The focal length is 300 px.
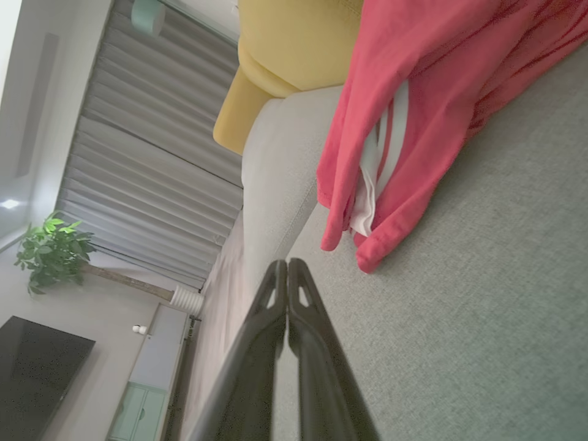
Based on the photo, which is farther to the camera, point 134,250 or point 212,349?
point 134,250

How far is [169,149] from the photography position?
143.96 inches

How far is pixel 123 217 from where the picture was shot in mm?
3813

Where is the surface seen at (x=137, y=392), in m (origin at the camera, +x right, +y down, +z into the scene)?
(-1.190, 1.309, 2.137)

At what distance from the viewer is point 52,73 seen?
3002 mm

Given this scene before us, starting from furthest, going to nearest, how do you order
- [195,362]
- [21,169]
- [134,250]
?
[134,250], [21,169], [195,362]

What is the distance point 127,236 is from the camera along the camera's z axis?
3894mm

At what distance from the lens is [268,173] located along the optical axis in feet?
3.143

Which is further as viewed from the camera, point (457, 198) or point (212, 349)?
point (212, 349)

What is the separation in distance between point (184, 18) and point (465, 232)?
3955mm

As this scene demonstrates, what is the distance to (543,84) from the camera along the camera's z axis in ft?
0.592

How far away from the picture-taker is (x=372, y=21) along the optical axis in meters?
0.234

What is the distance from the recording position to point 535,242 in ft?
0.480

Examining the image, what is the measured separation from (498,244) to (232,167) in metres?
3.846

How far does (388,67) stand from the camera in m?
0.190

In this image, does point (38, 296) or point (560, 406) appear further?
point (38, 296)

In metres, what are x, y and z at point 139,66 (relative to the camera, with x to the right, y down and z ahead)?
(-1.681, -1.680, 3.340)

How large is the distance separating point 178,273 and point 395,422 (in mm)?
4431

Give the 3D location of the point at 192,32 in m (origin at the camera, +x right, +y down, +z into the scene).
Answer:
(-1.092, -2.012, 3.320)

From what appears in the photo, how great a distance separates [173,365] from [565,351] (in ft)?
9.659

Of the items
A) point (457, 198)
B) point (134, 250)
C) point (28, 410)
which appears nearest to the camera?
point (457, 198)

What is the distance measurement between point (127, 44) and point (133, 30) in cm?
15.9

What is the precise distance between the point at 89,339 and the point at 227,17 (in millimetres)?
3032
